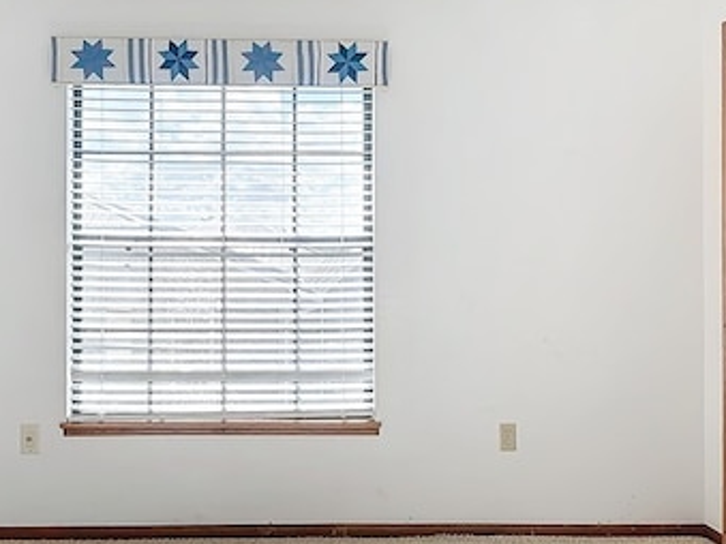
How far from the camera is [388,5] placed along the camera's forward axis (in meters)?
3.56

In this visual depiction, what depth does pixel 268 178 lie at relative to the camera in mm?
3526

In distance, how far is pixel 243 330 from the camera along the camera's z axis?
3.52 meters

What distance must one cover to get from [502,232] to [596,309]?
0.48m

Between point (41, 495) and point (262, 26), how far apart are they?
6.68 ft

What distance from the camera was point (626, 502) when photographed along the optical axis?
3.70 m

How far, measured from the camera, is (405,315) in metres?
3.60

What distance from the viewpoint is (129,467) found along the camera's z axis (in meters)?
3.47

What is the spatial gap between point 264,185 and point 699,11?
188cm

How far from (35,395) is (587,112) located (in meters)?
2.45

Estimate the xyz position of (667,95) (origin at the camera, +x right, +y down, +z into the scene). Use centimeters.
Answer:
(121, -71, 368)

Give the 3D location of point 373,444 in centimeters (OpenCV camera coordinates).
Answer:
(4, 68, 357)

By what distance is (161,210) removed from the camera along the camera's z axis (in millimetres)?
3471

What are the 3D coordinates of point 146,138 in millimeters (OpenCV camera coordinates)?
(-853, -528, 3463)

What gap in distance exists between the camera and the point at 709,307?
3.68 meters

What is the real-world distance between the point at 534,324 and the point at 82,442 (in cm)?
184

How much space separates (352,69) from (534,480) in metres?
1.78

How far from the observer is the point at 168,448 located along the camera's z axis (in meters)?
3.48
